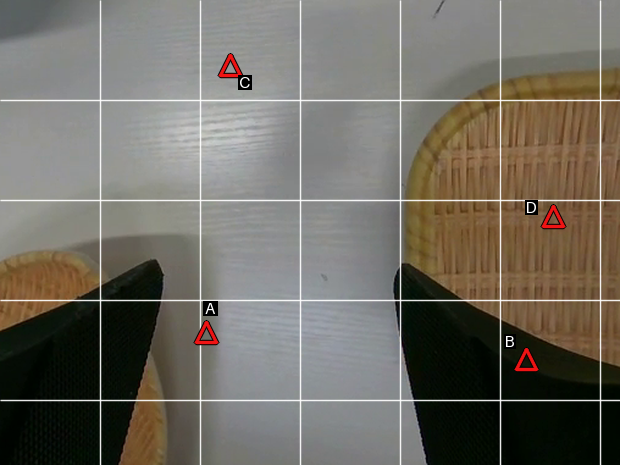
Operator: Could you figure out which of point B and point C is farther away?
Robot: Comparing point C and point B, the more distant object is point C.
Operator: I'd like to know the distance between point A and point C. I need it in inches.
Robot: The Euclidean distance from point A to point C measures 6.7 in.
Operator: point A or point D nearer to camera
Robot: From the camera's viewpoint, the closer of point A and point D is point D.
